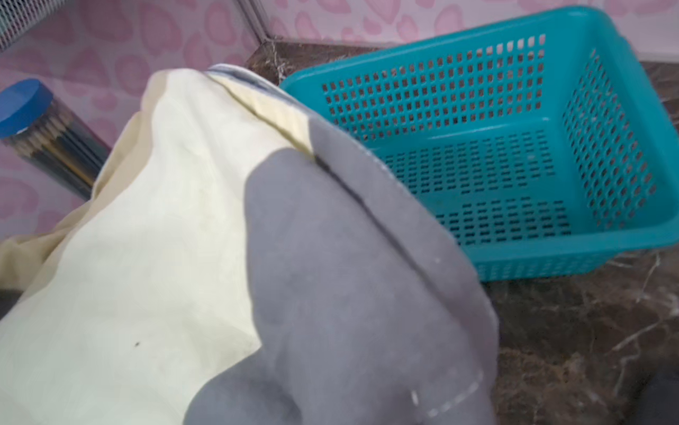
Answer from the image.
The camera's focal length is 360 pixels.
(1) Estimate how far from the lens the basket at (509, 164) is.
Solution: 15.7 in
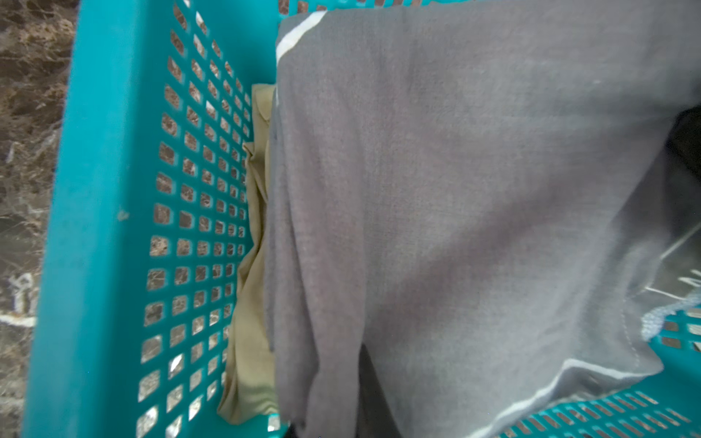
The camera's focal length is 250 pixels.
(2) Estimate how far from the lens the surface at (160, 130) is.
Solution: 3.3 in
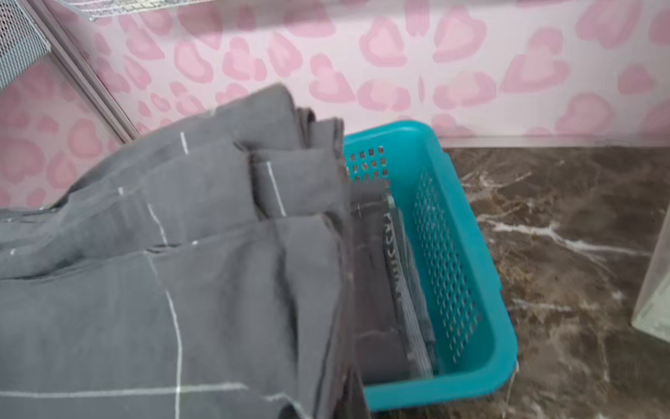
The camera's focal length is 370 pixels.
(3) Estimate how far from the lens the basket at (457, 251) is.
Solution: 12.5 in
